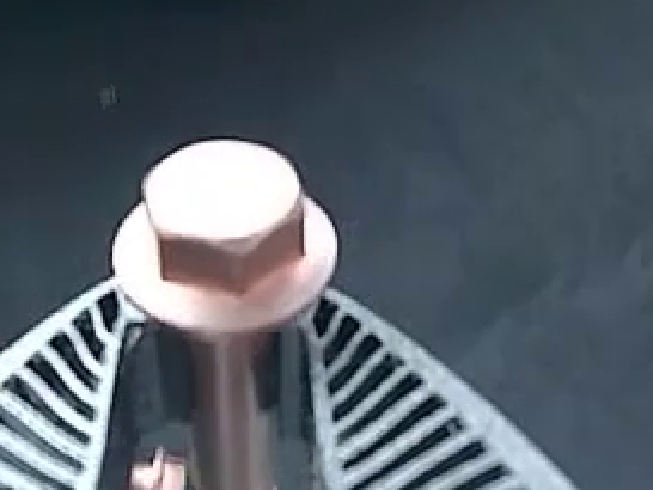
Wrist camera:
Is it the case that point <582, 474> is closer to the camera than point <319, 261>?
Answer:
no
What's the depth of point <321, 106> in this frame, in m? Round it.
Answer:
about 0.39 metres
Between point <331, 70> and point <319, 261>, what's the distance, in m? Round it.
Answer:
about 0.29 metres
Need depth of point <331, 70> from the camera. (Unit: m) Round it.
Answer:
about 0.40 metres
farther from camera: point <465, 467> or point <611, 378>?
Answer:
point <611, 378>
